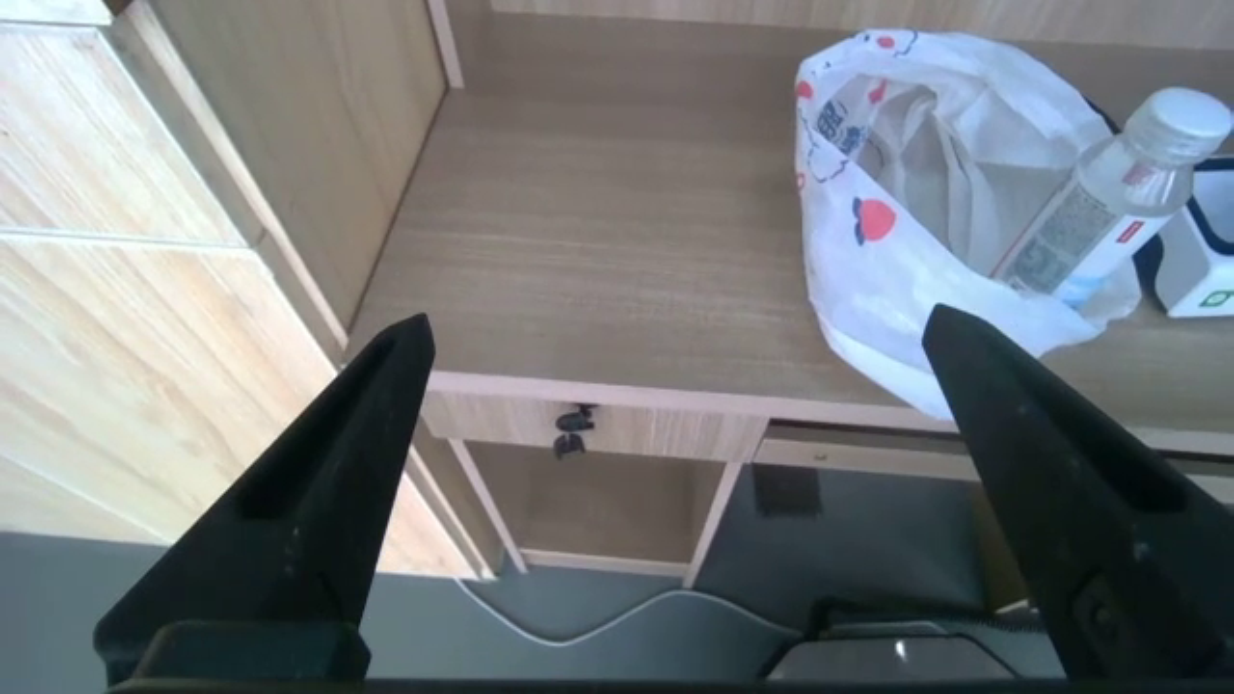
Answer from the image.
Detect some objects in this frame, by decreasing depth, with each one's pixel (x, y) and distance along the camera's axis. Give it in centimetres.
- white plastic bag: [922, 159], 57.4 cm
- clear plastic bottle: [1121, 191], 34.1 cm

